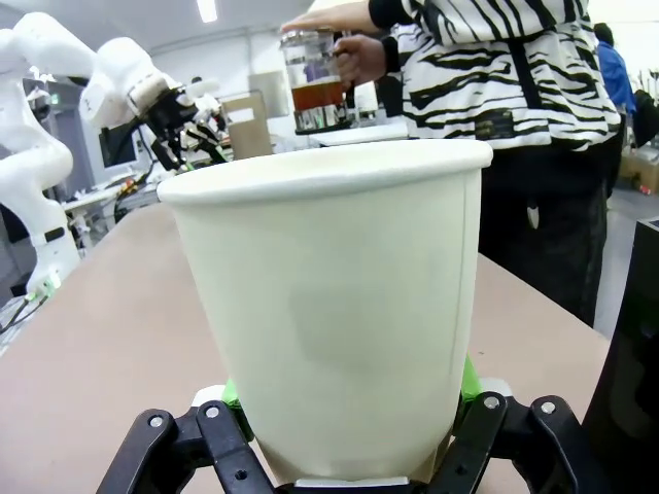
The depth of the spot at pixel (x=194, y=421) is nine centimetres.
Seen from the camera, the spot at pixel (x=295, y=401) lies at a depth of eight centimetres.
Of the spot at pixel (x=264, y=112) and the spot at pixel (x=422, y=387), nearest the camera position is the spot at pixel (x=422, y=387).
